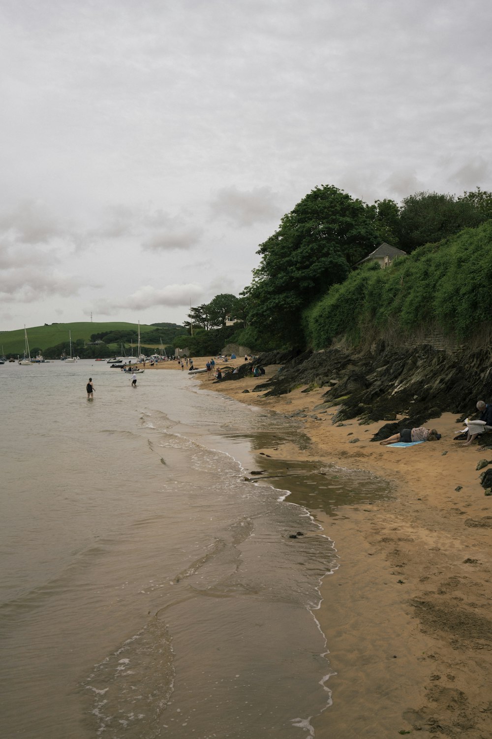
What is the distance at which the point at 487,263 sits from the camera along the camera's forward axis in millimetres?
18062

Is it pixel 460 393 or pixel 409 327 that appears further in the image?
pixel 409 327

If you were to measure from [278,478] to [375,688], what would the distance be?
8235mm

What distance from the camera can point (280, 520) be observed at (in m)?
9.43

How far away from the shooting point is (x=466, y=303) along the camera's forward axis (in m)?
19.4

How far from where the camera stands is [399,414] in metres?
18.2

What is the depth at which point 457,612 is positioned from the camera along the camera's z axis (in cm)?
563

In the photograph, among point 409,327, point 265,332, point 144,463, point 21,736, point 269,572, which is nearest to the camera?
point 21,736

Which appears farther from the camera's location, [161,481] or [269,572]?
[161,481]

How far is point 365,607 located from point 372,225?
44.6m

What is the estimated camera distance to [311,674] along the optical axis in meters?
4.80

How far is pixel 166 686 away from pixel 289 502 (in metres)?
6.09

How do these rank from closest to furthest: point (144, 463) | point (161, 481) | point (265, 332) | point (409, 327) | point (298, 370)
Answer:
point (161, 481)
point (144, 463)
point (409, 327)
point (298, 370)
point (265, 332)

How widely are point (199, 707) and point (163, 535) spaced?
4562 millimetres

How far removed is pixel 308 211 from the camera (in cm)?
4541

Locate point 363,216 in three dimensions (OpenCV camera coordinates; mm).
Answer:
(10751, -13996, 45969)

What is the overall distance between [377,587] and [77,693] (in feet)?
12.2

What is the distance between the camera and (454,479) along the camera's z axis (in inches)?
434

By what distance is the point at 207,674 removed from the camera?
16.0 feet

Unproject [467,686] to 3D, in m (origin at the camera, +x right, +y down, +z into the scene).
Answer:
(1.94, 2.77, 4.40)

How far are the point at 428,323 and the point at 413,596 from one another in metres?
19.9

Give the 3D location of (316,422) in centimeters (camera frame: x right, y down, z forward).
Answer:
(301, 228, 2142)

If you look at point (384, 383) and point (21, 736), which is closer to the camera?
point (21, 736)
